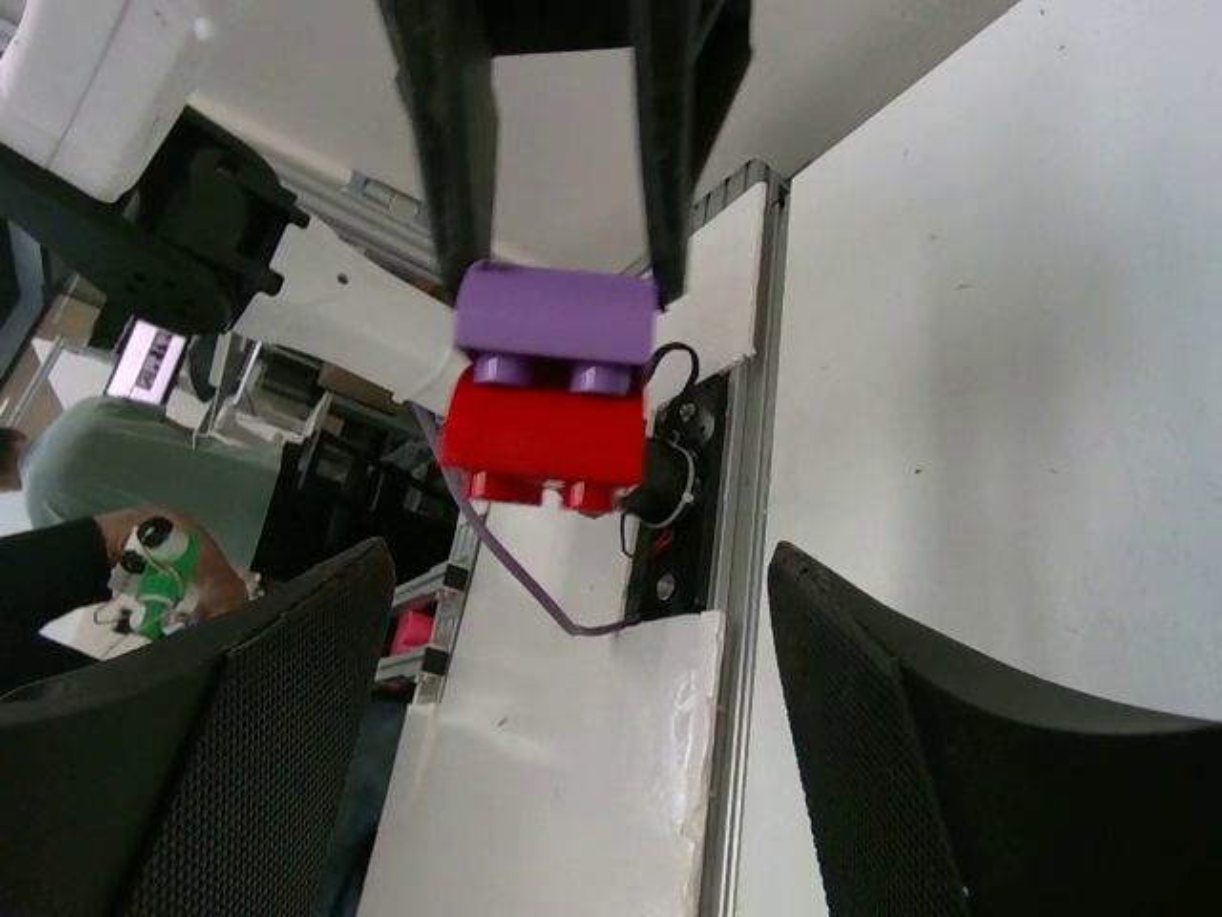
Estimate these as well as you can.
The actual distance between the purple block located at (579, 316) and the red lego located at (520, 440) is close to 2.1 cm.
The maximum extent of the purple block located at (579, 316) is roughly 3.1 cm.
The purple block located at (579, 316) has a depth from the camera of 11.7 cm.
